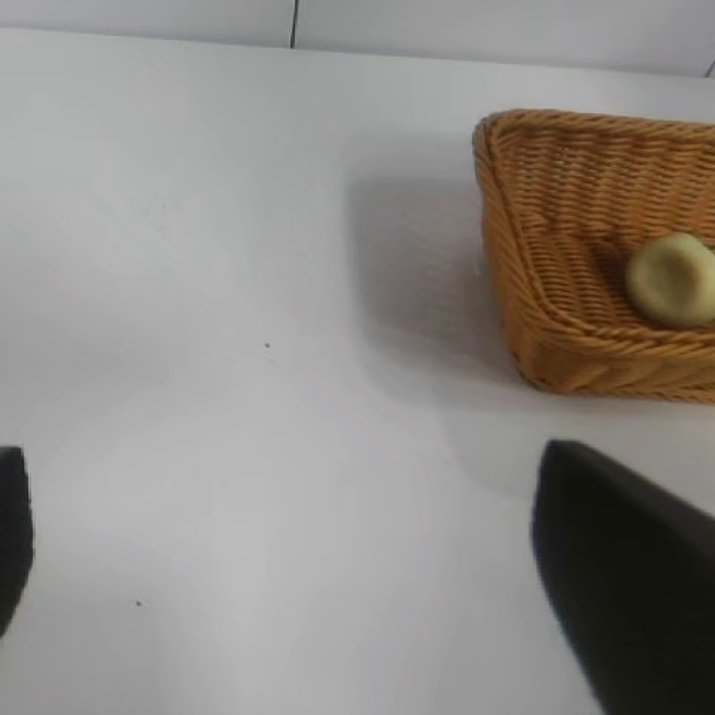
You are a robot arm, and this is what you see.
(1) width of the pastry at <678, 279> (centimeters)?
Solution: 6.3 cm
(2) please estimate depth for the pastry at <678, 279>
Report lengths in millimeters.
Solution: 475 mm
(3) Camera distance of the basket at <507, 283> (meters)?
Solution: 0.428 m
